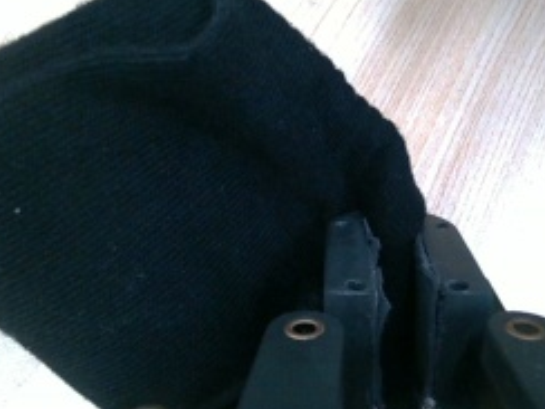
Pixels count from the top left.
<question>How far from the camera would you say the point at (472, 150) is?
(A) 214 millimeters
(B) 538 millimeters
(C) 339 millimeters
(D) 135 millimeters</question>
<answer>(D)</answer>
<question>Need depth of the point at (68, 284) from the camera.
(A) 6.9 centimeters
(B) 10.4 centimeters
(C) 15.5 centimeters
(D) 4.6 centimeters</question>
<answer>(A)</answer>
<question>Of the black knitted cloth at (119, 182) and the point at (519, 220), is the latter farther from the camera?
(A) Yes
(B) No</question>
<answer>(A)</answer>
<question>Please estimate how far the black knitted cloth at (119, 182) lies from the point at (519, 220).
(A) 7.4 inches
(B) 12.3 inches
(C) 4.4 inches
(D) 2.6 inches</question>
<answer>(C)</answer>
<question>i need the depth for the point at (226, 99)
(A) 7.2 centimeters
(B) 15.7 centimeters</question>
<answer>(A)</answer>
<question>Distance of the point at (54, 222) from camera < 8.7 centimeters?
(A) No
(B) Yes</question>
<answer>(B)</answer>
